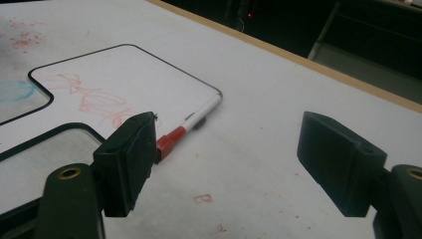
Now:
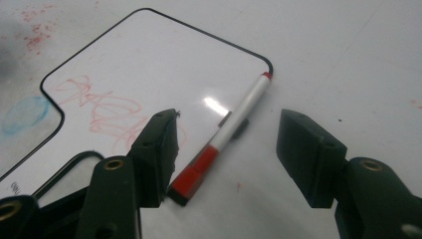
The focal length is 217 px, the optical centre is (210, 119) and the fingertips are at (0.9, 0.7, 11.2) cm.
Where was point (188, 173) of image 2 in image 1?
[165, 138]
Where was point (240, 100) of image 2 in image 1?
[200, 107]
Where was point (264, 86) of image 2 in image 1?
[217, 101]
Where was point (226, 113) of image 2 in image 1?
[190, 113]
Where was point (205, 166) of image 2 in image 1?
[177, 137]
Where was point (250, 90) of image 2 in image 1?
[207, 102]
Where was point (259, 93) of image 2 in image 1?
[213, 104]
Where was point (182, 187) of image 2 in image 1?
[161, 145]
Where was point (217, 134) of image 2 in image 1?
[184, 122]
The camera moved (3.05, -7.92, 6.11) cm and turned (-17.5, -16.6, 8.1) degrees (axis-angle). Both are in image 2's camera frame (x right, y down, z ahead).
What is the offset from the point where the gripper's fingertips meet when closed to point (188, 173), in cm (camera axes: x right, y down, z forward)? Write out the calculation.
Same point in image 1: (165, 138)
Lens distortion: small
With the camera's turn undone = (165, 138) rotated by (17.5, 16.6, -8.1) degrees = (227, 73)
Parallax in y = 73 − 173 = -100 px
Pixels from centre = 73 − 119 = -46 px
Depth = (focal length × move down − pixels from centre × move ahead) ÷ parallax = (217 × (-7.92) − (-46) × 6.11) ÷ (-100) = (-1718.64 − (-281.06)) ÷ (-100) = -1437.58 ÷ (-100) = 14.4 cm
Right of the camera = (x − centre x) × depth ÷ focal length = (188 − 210) × 14.4 ÷ 217 = -1.5 cm
Down from the camera = (y − centre y) × depth ÷ focal length = (173 − 119) × 14.4 ÷ 217 = 3.6 cm
Offset = (right, down, depth) − fingertips = (-1.5, 3.6, 14.4) − (0.9, 0.7, 11.2) = (-2.4, 2.9, 3.2) cm
Would the fingertips close on that exact spot? no
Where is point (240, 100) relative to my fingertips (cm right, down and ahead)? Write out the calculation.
Same point in image 1: (200, 107)
Lens distortion: small
With the camera's turn undone = (200, 107) rotated by (17.5, 16.6, -8.1) degrees = (259, 32)
Parallax in y = 32 − 100 = -68 px
Pixels from centre = 32 − 119 = -87 px
Depth = (focal length × move down − pixels from centre × move ahead) ÷ parallax = (217 × (-7.92) − (-87) × 6.11) ÷ (-68) = (-1718.64 − (-531.57)) ÷ (-68) = -1187.07 ÷ (-68) = 17.5 cm
Right of the camera = (x − centre x) × depth ÷ focal length = (240 − 210) × 17.5 ÷ 217 = 2.4 cm
Down from the camera = (y − centre y) × depth ÷ focal length = (100 − 119) × 17.5 ÷ 217 = -1.5 cm
Offset = (right, down, depth) − fingertips = (2.4, -1.5, 17.5) − (0.9, 0.7, 11.2) = (1.5, -2.2, 6.3) cm
Would the fingertips close on that exact spot? no
